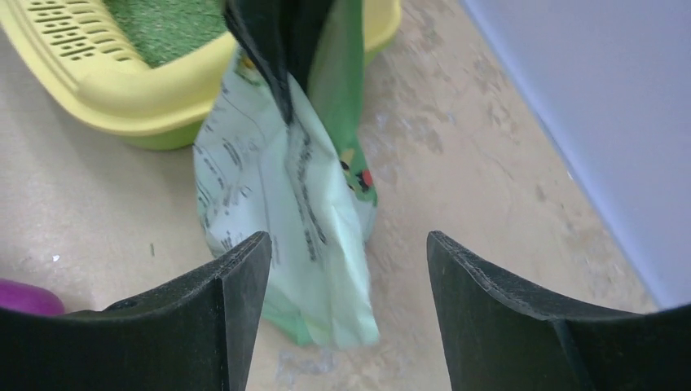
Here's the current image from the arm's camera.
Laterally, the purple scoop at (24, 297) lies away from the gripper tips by 0.240 m left.
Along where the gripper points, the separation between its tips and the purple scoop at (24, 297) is 0.024 m.
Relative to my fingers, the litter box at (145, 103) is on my left.
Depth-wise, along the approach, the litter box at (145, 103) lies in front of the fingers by 0.153 m.
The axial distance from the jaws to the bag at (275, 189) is 0.075 m.
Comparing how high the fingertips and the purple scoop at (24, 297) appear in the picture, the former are higher.
